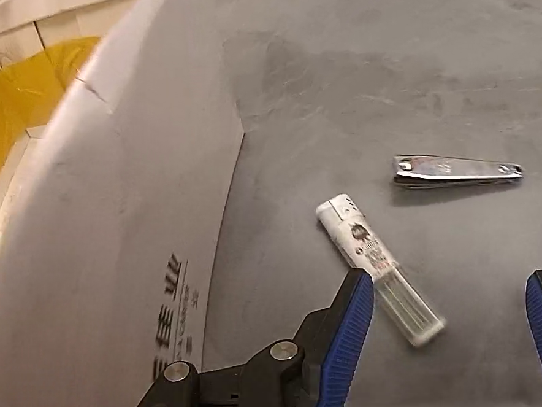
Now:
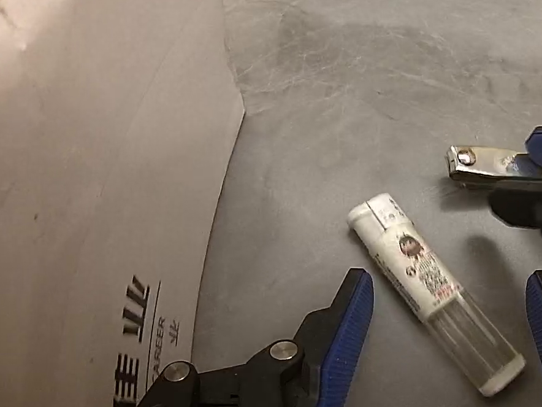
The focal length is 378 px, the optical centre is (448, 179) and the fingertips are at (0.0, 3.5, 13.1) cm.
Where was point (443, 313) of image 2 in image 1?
[382, 285]
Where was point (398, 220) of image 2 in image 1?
[352, 213]
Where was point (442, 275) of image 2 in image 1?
[382, 253]
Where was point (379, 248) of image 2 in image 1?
[337, 234]
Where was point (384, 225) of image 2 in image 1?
[341, 217]
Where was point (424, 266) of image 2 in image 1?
[369, 247]
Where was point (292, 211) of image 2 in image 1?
[275, 207]
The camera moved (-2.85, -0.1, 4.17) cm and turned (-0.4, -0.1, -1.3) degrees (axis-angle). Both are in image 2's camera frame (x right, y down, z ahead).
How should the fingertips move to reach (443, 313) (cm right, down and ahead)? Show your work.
Same point in image 1: (382, 285)
Lens distortion: small
With the camera's turn undone = (382, 285) rotated by (0.4, 0.1, 1.3) degrees = (380, 281)
Parallax in x = 380 - 443 = -63 px
Pixels from centre = 380 - 448 = -68 px
Depth = (focal length · move right - pixels from centre · move ahead) / parallax = (378 · (-2.85) - (-68) · 4.17) / (-63) = (-1077.3 - (-283.56)) / (-63) = -793.74 / (-63) = 12.6 cm
Right of the camera ≈ -0.2 cm
Down from the camera ≈ 4.7 cm
From the fingertips = (right, down, depth) - fingertips = (-0.2, 4.7, 12.6) - (0.0, 3.5, 13.1) = (-0.2, 1.2, -0.5) cm
Between the fingers? maybe
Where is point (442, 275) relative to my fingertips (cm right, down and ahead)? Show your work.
Same point in image 1: (382, 253)
Lens distortion: small
With the camera's turn undone = (382, 253) rotated by (0.4, 0.1, 1.3) degrees = (381, 249)
Parallax in x = 381 - 442 = -61 px
Pixels from centre = 381 - 448 = -67 px
Depth = (focal length · move right - pixels from centre · move ahead) / parallax = (378 · (-2.85) - (-67) · 4.17) / (-61) = (-1077.3 - (-279.39)) / (-61) = -797.91 / (-61) = 13.1 cm
Right of the camera = (x - centre x) · depth / focal length = (442 - 448) · 13.1 / 378 = -0.2 cm
Down from the camera = (y - centre y) · depth / focal length = (275 - 179) · 13.1 / 378 = 3.3 cm
From the fingertips = (right, down, depth) - fingertips = (-0.2, 3.3, 13.1) - (0.0, 3.5, 13.1) = (-0.2, -0.2, 0.0) cm
Between the fingers? yes
